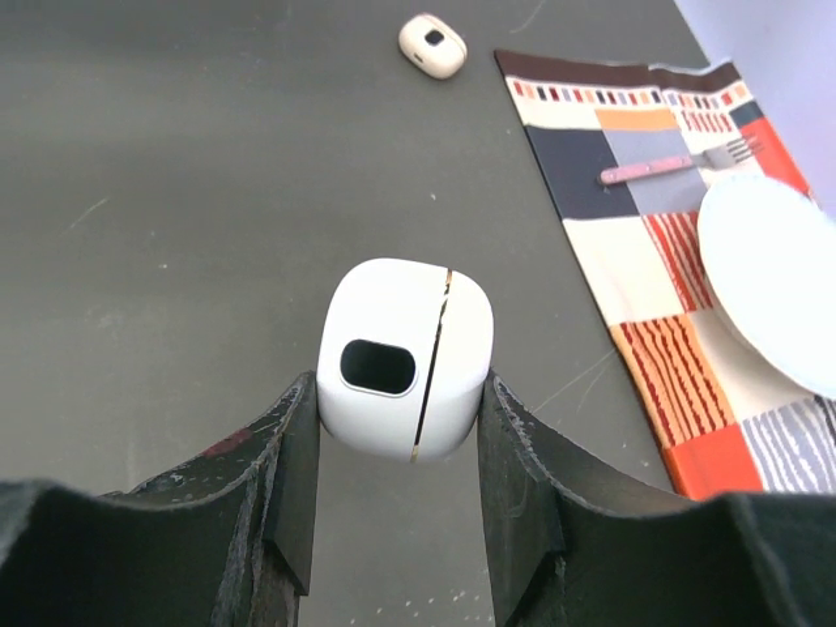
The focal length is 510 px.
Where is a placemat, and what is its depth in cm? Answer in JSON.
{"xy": [736, 427], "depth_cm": 38.2}
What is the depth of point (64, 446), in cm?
23.9
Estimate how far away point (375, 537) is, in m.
0.271
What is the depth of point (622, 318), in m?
0.382
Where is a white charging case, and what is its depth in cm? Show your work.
Pixel: (408, 336)
Edge pixels: (385, 455), (423, 264)
Apparent size = sqrt((423 - 385)^2 + (455 - 264)^2) = 195 px
True size ≈ 5.1 cm
Distance from the camera = focal length * true size / apparent size = 510 * 5.1 / 195 = 13.3 cm
